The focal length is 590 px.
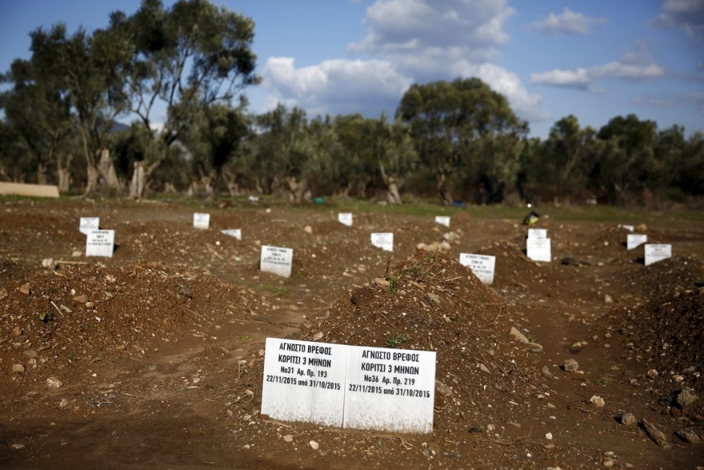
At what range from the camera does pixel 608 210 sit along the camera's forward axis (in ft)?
135

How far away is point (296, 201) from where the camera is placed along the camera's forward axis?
128 ft

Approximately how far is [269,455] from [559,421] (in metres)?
3.07

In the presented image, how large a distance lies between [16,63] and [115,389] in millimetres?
55603

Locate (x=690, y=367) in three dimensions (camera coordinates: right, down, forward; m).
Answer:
(4.13, 1.61, 7.20)

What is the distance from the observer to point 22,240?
15836 mm

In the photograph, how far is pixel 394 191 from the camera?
155ft

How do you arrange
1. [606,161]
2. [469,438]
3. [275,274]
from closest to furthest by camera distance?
[469,438] → [275,274] → [606,161]

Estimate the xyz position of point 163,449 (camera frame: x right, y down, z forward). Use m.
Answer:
(-1.72, 1.94, 5.37)

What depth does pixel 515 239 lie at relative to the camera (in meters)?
20.0

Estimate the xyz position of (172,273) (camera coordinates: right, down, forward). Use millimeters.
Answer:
(-3263, 699, 10719)

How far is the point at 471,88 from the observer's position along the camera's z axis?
61.7 m

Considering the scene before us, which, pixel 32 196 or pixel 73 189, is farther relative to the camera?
pixel 73 189

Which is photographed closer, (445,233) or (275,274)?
(275,274)

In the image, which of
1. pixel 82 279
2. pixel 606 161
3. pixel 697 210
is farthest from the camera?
pixel 606 161

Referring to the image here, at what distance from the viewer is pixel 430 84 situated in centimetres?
6169

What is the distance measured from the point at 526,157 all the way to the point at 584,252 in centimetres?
4061

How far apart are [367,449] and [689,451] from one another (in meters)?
3.02

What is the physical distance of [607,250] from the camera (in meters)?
20.4

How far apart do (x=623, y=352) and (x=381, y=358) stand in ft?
15.0

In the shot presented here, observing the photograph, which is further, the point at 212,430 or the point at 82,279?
the point at 82,279

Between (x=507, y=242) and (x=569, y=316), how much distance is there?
6929mm

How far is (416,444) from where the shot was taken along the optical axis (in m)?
5.48
